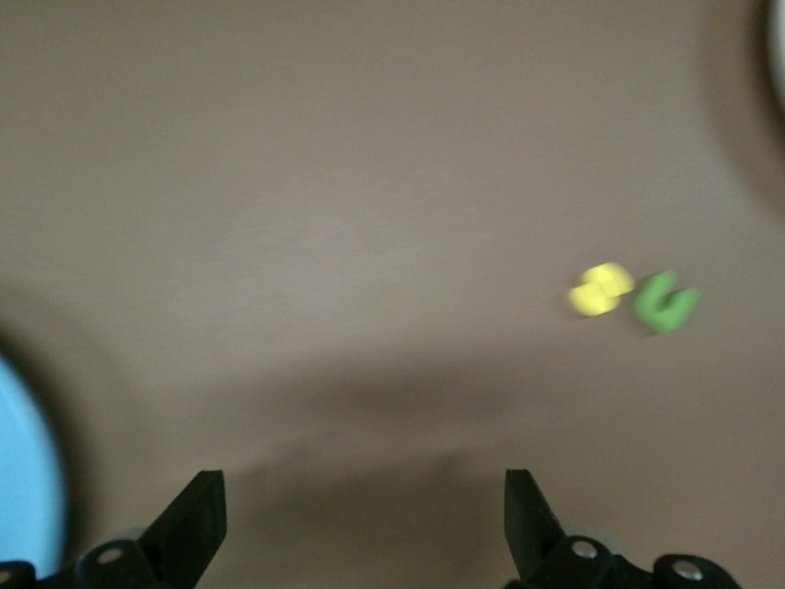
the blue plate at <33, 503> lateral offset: Left 14.1 centimetres.
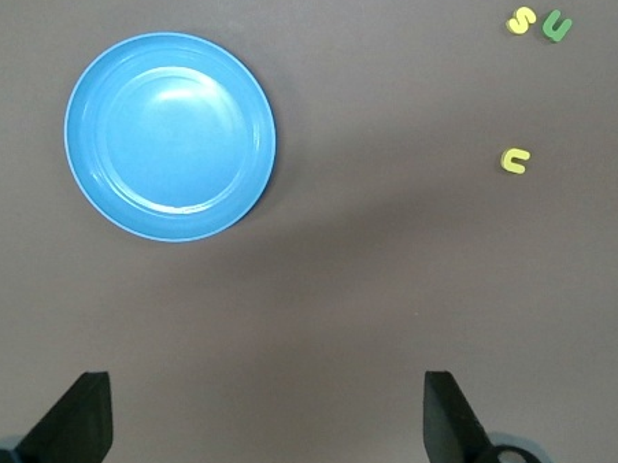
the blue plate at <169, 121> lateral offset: Left 11.9 centimetres.
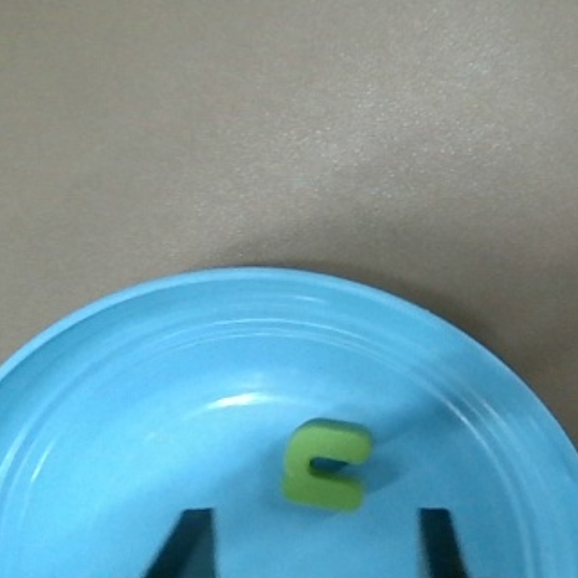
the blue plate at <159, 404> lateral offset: Left 4.8 centimetres.
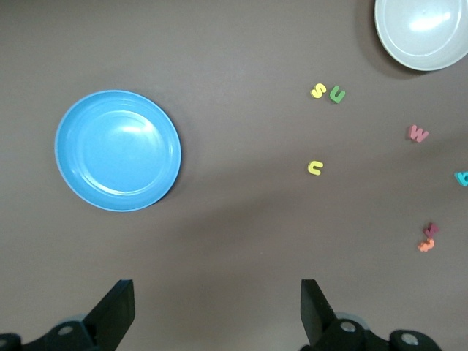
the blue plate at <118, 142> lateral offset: Left 18.8 centimetres.
